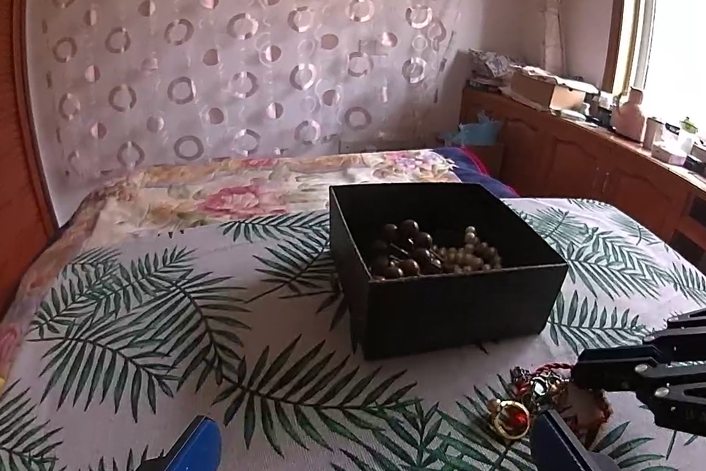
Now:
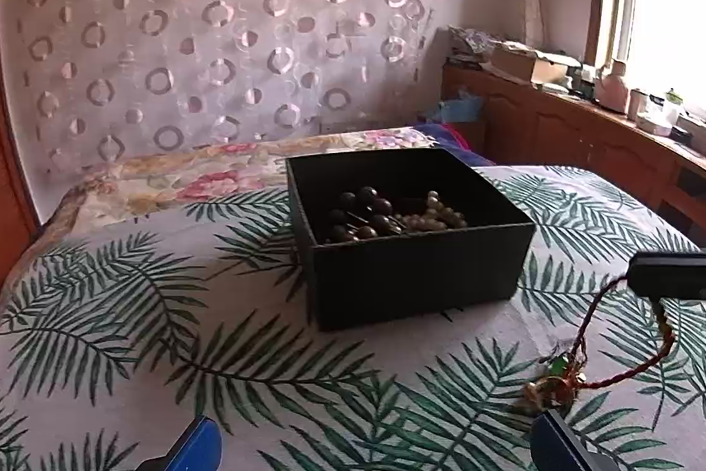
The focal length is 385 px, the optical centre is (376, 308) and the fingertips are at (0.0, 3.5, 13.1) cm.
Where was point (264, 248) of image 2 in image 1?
[304, 273]
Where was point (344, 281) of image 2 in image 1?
[392, 313]
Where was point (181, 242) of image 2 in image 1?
[220, 261]
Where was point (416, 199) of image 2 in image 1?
[450, 231]
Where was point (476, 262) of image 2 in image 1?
[512, 299]
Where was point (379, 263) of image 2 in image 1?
[424, 298]
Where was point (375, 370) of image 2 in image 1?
[418, 399]
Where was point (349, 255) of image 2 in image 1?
[398, 290]
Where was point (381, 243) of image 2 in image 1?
[428, 280]
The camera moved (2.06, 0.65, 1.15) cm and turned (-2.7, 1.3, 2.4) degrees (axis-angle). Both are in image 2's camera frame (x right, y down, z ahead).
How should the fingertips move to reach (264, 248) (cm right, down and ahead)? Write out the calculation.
In image 1: (304, 273)
Lens distortion: too large to triangulate
Depth ≈ 27.2 cm
Right of the camera ≈ -8.3 cm
Down from the camera ≈ -4.4 cm
Offset = (right, down, depth) − fingertips = (-8.3, -4.4, 27.2) − (0.0, 3.5, 13.1) = (-8.3, -7.9, 14.1) cm
Between the fingers? no
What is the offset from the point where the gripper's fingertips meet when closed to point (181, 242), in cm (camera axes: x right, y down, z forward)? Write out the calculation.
In image 1: (220, 261)
Lens distortion: too large to triangulate
Depth ≈ 27.9 cm
Right of the camera ≈ -15.7 cm
Down from the camera ≈ -5.4 cm
Offset = (right, down, depth) − fingertips = (-15.7, -5.4, 27.9) − (0.0, 3.5, 13.1) = (-15.7, -8.9, 14.8) cm
Between the fingers? no
